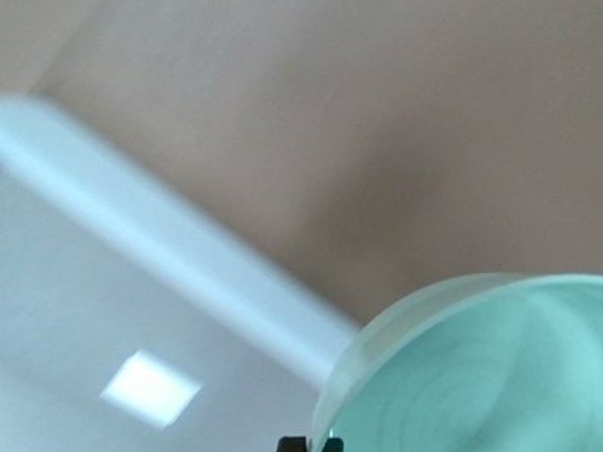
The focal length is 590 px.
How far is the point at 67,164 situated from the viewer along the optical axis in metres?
0.286

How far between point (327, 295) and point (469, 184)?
0.108 meters

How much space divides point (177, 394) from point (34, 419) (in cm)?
9.5

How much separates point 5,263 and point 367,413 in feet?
0.842

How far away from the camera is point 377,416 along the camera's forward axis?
183mm

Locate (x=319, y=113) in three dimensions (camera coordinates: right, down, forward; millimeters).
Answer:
(10, -61, 326)

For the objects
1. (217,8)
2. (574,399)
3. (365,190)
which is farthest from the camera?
(365,190)

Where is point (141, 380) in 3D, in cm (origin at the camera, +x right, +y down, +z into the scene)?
(-10.0, 9.7, 37.4)

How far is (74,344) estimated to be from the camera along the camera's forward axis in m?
0.368

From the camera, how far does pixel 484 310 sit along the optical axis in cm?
18.1

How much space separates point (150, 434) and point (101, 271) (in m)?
0.115

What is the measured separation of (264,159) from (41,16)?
130mm

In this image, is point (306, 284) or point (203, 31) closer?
point (203, 31)

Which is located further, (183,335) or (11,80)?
(183,335)

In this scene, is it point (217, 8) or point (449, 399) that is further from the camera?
point (217, 8)

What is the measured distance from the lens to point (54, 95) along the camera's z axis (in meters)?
0.319

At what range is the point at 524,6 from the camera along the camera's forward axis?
309 millimetres

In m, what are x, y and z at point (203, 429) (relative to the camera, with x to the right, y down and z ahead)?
(-0.063, 0.132, 0.382)

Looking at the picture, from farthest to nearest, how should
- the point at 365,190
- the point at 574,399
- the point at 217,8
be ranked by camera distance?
1. the point at 365,190
2. the point at 217,8
3. the point at 574,399

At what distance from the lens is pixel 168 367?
0.370 meters

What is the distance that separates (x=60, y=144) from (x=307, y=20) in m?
0.138

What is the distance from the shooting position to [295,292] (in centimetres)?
35.9

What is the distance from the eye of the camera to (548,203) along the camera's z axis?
34.5 cm
